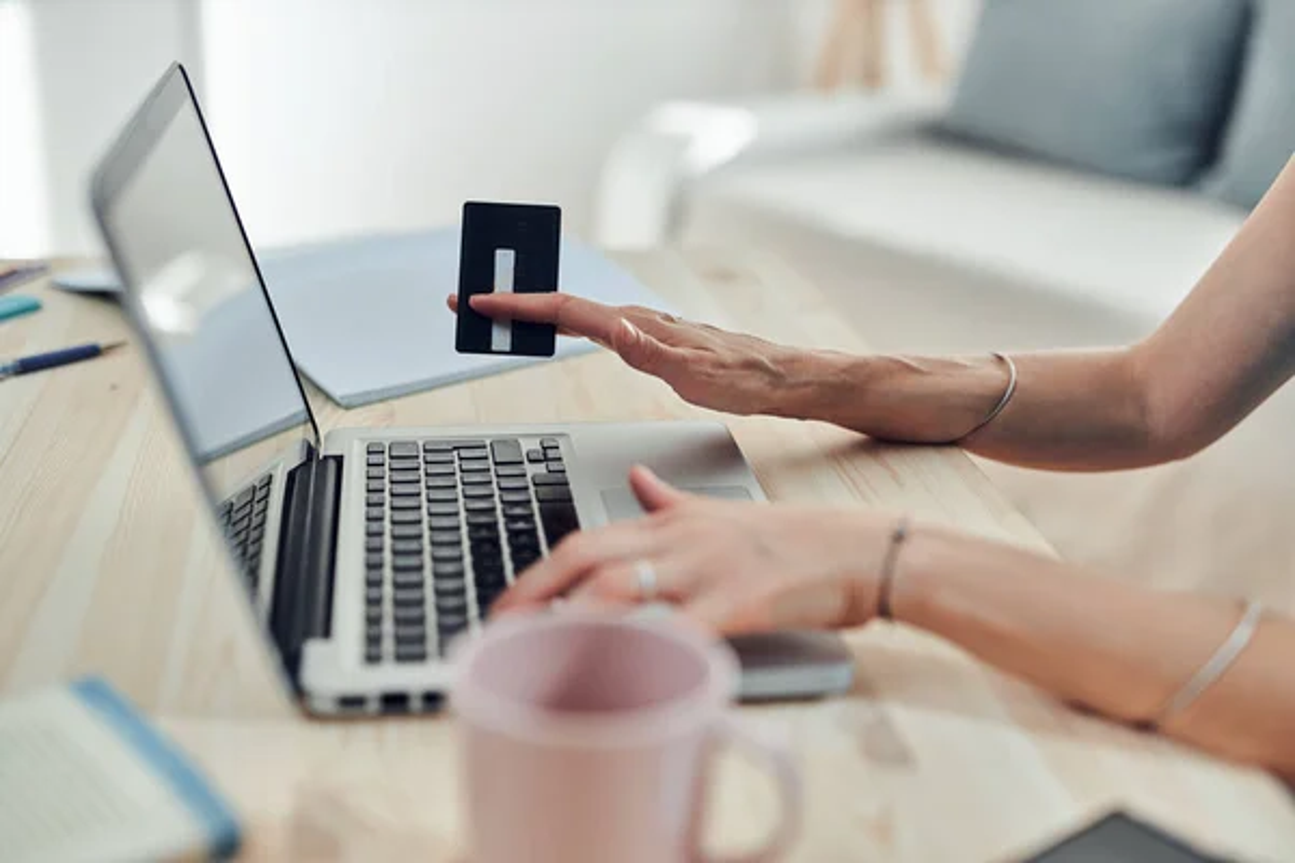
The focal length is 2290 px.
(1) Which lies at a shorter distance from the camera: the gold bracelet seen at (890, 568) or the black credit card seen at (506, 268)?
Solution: gold bracelet
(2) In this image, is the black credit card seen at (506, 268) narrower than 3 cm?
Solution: no
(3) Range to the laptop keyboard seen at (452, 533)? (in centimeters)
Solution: 112.0
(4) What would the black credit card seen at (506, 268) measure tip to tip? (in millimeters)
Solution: 84
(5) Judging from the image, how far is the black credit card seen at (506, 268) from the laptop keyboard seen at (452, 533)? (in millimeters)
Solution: 216
